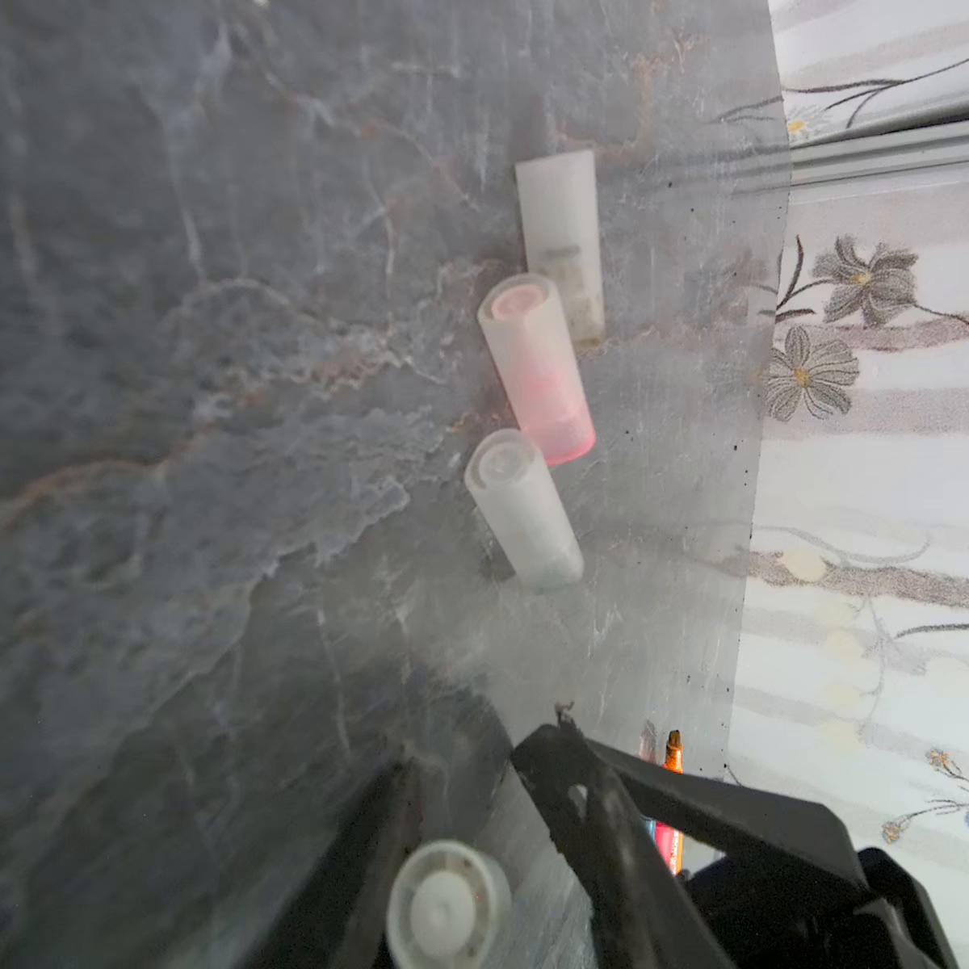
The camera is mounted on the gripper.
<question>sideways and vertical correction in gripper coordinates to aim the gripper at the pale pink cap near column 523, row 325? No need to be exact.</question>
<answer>Right: 1 cm, then up: 7 cm</answer>
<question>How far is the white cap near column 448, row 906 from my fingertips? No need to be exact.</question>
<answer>2 cm</answer>
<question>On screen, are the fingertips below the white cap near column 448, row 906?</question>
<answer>No</answer>
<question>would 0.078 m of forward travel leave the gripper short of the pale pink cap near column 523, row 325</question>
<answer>No</answer>
